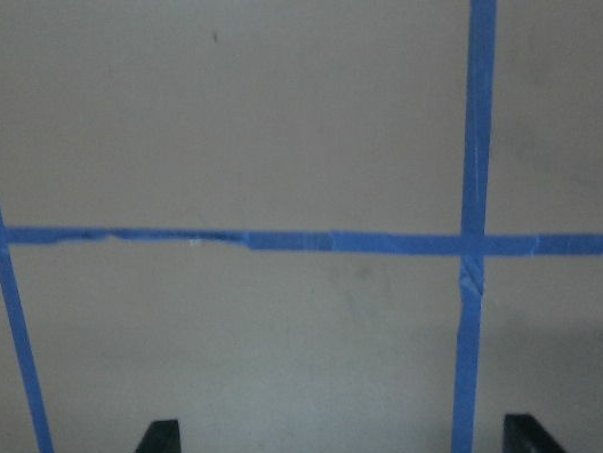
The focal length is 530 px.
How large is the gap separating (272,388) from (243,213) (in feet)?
0.312

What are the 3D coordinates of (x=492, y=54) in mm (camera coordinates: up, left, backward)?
(69, -77, -212)

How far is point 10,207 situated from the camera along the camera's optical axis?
0.906 ft

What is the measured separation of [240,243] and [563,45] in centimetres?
16.2

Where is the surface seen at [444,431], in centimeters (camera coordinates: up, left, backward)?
(-10.3, -7.2, -26.3)

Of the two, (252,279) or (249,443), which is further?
(249,443)

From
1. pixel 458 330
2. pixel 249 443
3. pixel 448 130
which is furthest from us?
pixel 249 443

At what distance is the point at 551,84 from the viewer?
0.691ft

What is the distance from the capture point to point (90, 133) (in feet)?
0.840

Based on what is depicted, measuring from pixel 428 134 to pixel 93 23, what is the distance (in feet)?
0.521

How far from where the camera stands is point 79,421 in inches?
12.13

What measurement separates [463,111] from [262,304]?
13.0 centimetres

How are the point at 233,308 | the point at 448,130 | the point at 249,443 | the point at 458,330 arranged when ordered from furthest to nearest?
the point at 249,443, the point at 233,308, the point at 458,330, the point at 448,130

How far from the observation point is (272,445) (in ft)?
0.937

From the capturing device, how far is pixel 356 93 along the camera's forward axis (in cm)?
22.7

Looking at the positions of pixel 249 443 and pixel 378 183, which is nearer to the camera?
pixel 378 183

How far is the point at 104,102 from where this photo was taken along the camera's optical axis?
250 mm

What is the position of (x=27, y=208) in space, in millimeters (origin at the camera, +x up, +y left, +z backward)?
(9, 142, -274)

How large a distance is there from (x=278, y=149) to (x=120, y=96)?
7.9cm

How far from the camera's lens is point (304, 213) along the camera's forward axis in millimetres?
246

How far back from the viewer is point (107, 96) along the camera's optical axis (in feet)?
0.817

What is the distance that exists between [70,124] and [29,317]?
0.114 meters
